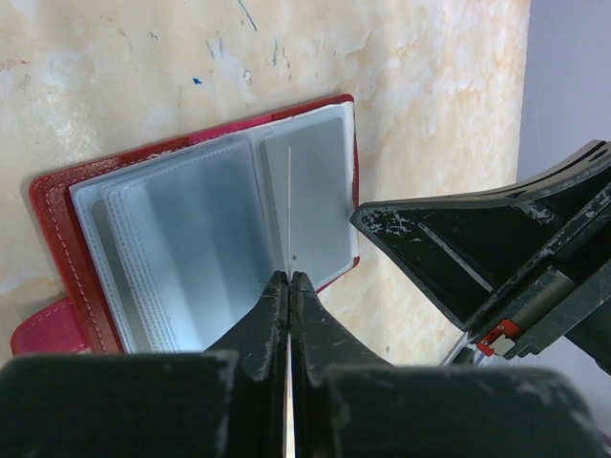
Pixel [464, 258] further away than pixel [57, 302]? (Y/N)
Y
Depth-wise, how much farther is pixel [579, 48] than pixel [278, 173]?
10.2 inches
How far away does pixel [326, 181] sit from the point where this was shot?
8.5 inches
Find the depth of pixel [226, 340].
3.4 inches
Depth reading at pixel [390, 308]?
12.4 inches
Distance, pixel [464, 258] to pixel [57, 302]?
6.8 inches
Measure pixel [579, 48] to pixel [390, 308], straight line.
14.6 inches
